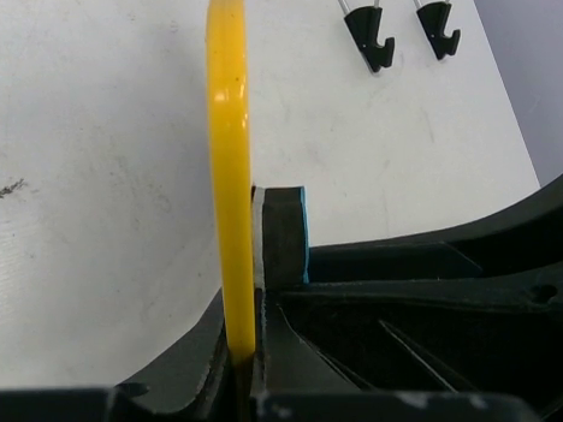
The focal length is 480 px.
camera proximity the spot at pixel (456, 221) vs the spot at pixel (522, 112): The spot at pixel (456, 221).
the spot at pixel (272, 227) distance from the spot at pixel (236, 99): 8 centimetres.
the spot at pixel (343, 206) distance from the spot at pixel (522, 112): 48 centimetres.
the spot at pixel (236, 99) depth from viewpoint: 7 centimetres.
the spot at pixel (395, 28) depth from viewpoint: 60 centimetres.
